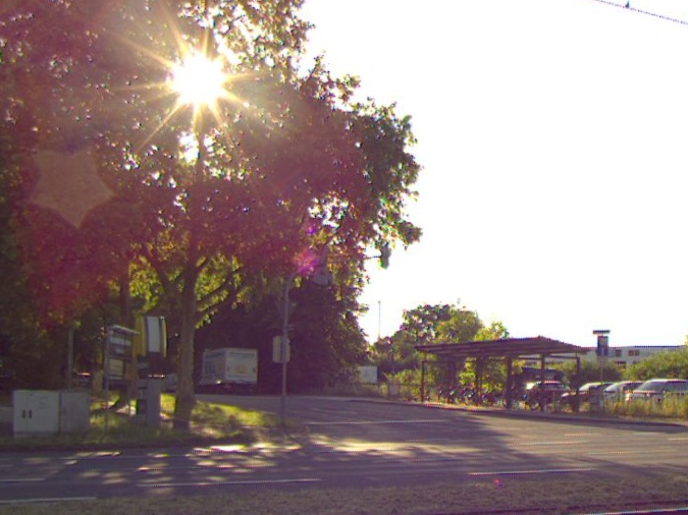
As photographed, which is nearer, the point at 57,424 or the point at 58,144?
the point at 57,424

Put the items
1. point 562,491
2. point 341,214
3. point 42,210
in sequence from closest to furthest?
point 562,491 → point 42,210 → point 341,214

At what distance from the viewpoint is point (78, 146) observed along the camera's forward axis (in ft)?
104

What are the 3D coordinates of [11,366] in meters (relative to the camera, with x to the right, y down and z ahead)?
(-15.49, 5.01, 48.24)

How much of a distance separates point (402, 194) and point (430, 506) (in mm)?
37735

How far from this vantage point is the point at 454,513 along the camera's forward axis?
11.3 m

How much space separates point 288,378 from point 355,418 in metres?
41.4

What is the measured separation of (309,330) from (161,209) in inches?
1315

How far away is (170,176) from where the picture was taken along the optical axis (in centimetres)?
4105

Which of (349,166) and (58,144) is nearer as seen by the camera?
(58,144)

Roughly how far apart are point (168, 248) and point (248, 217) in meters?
4.43

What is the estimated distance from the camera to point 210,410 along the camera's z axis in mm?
36217

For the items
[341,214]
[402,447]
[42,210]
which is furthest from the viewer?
[341,214]

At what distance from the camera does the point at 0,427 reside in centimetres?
2703

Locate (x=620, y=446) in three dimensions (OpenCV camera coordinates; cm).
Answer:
(660, 432, 2323)

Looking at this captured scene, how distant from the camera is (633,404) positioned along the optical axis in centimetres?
4380

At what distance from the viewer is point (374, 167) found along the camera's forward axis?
3686 centimetres

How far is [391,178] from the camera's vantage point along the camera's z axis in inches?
1683

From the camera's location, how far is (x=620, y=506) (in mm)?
11592

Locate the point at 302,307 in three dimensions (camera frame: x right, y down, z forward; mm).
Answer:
(-3004, 3662, 75463)

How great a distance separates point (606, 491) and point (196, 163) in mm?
33768

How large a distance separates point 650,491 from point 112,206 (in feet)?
69.5

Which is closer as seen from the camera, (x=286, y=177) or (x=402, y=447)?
(x=402, y=447)
